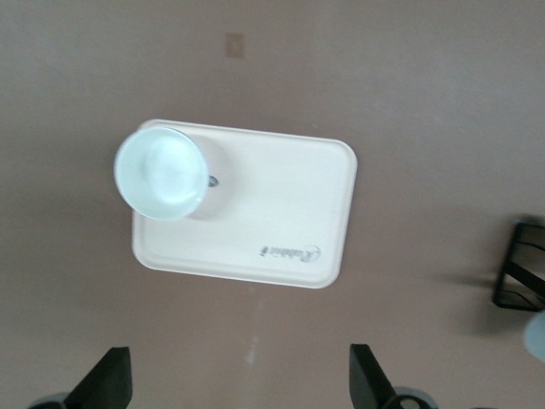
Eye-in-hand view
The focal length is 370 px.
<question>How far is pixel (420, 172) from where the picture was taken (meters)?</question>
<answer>approximately 0.525 meters</answer>
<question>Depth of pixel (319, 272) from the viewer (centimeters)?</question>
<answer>approximately 55.9 centimeters</answer>
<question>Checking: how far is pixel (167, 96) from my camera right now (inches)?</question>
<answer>approximately 20.0 inches</answer>
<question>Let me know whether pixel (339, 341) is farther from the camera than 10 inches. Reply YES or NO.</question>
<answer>YES</answer>
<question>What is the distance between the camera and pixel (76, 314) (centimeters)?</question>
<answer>approximately 58.6 centimeters</answer>
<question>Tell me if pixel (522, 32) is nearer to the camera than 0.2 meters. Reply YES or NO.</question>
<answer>NO</answer>
